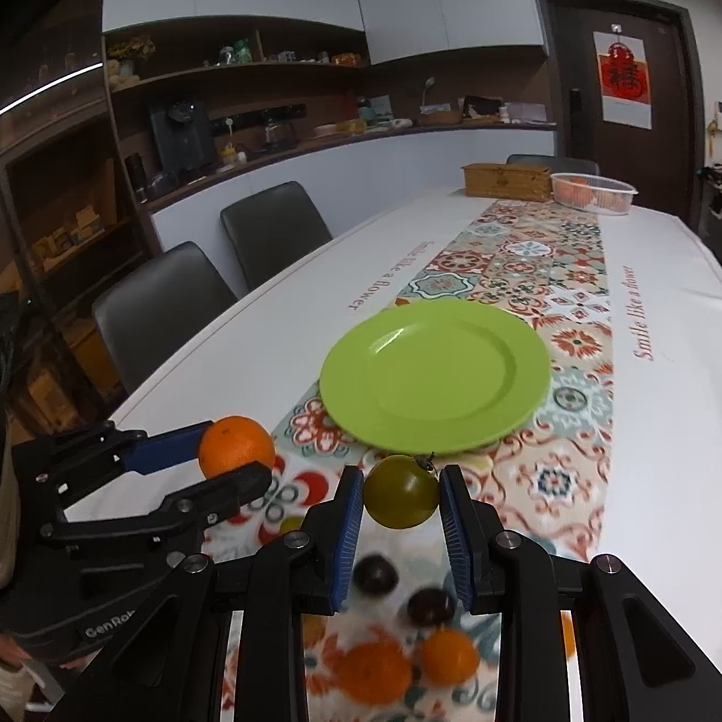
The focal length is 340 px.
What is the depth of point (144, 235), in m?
0.77
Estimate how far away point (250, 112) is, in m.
1.17
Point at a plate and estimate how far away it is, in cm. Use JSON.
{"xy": [435, 378], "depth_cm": 32.3}
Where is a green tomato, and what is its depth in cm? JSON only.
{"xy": [400, 491], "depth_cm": 11.3}
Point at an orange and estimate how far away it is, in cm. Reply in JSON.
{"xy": [236, 444], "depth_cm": 14.1}
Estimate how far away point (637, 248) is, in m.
0.53
